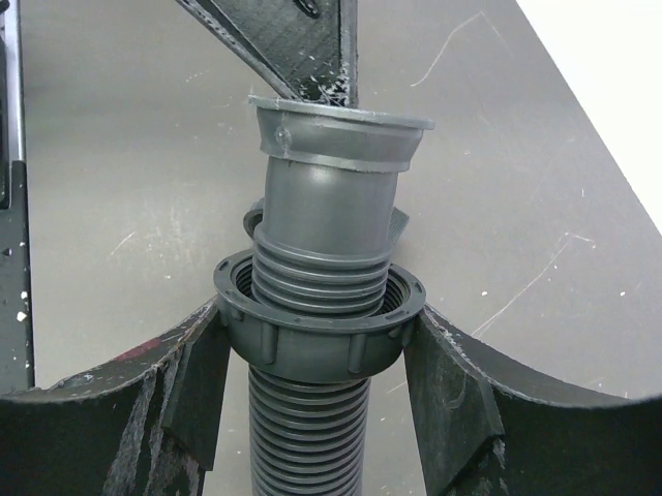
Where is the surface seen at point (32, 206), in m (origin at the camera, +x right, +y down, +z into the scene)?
(-0.257, -0.039, 0.345)

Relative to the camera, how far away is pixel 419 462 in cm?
33.7

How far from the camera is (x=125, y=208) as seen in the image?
364 mm

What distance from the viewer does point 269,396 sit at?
4.92 inches

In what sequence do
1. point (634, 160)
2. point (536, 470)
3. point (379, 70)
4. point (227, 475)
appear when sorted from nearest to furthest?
1. point (536, 470)
2. point (227, 475)
3. point (379, 70)
4. point (634, 160)

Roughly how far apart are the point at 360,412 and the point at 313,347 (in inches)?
1.53

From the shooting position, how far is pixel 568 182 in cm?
52.4

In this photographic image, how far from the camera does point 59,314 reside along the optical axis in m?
0.316

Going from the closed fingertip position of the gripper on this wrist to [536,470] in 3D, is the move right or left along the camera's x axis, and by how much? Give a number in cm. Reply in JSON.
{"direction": "right", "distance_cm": 3.5}

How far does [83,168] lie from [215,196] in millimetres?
121

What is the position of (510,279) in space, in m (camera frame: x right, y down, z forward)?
(0.195, 0.030, 0.438)

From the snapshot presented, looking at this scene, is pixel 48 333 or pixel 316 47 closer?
pixel 316 47

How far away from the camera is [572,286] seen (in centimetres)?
45.6

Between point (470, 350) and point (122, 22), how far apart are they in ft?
1.716

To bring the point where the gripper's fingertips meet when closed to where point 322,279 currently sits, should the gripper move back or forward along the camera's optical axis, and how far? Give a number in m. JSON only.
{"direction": "back", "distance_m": 0.036}

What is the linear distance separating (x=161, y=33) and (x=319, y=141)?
0.457m

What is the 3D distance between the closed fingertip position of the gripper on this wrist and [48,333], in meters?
0.271

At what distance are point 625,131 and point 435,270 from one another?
387 mm

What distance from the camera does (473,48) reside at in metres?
0.590

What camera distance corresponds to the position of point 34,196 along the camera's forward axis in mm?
348

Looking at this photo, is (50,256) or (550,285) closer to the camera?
(50,256)

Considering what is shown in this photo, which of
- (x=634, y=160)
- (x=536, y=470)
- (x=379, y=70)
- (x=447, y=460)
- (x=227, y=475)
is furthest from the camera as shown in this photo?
(x=634, y=160)

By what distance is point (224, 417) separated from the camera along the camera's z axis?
1.037 ft

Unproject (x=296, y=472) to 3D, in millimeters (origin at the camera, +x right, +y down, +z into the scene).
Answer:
(-11, 73, 132)

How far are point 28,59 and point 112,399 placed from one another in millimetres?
482

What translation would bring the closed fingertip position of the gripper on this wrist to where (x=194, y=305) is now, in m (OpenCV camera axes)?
(-0.112, 0.026, 0.196)

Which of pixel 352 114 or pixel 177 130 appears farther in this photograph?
pixel 177 130
